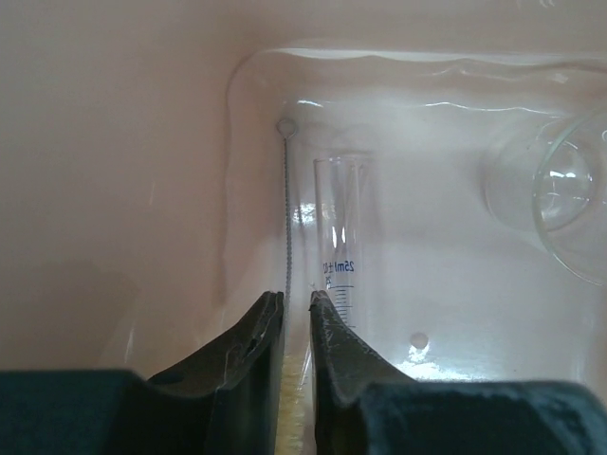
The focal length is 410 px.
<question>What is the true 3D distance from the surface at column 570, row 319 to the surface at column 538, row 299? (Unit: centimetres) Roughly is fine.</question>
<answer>2 cm</answer>
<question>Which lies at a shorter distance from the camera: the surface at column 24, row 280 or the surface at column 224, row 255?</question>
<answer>the surface at column 24, row 280</answer>
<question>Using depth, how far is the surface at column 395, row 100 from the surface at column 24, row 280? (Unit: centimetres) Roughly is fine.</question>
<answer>16 cm</answer>
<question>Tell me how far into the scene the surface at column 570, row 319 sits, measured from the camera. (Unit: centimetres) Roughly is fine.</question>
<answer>19 cm</answer>
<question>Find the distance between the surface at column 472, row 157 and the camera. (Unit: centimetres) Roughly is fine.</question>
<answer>18 cm</answer>
